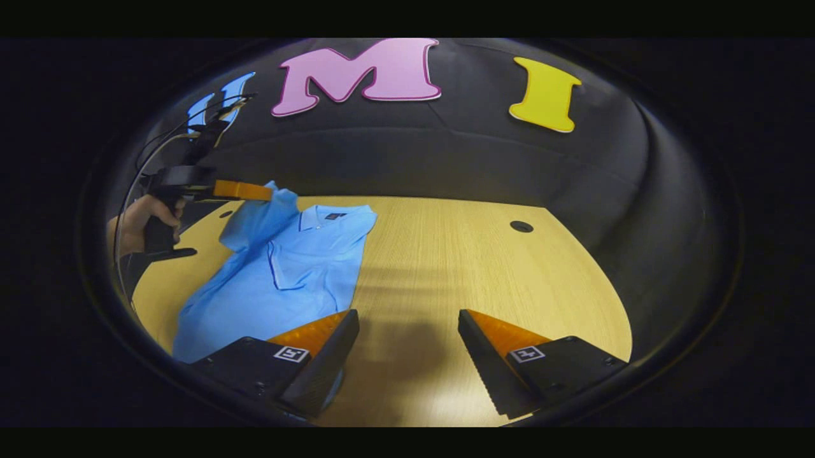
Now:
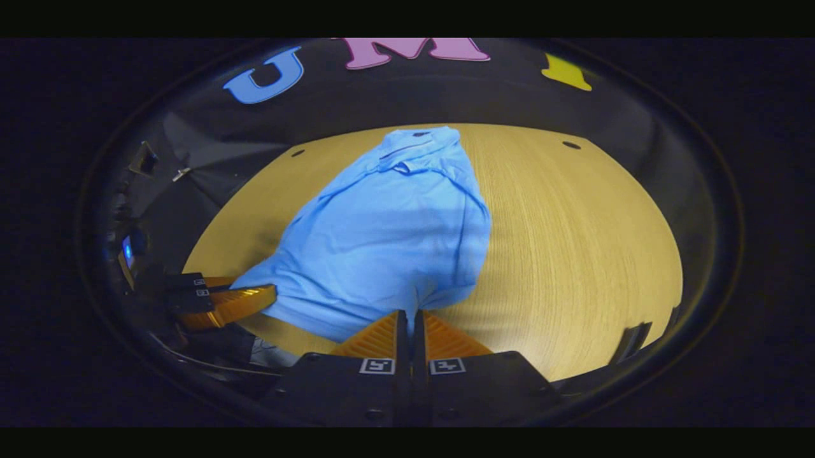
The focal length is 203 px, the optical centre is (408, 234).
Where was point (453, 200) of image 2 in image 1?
hidden
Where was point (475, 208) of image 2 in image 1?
hidden
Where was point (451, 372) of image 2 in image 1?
on the gripper
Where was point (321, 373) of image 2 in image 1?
on the gripper
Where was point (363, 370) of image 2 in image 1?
on the gripper
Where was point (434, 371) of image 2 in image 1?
on the gripper
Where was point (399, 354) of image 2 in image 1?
on the gripper
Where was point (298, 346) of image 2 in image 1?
out of view
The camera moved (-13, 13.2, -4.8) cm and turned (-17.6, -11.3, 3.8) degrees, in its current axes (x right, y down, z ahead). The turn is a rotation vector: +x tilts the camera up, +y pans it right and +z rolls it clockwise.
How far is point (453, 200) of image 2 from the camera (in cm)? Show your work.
Match in image 1: hidden, so can't triangulate
Estimated depth ~ 28.8 cm
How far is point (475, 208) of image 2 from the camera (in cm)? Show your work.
Match in image 1: hidden, so can't triangulate
Estimated depth ~ 26.4 cm
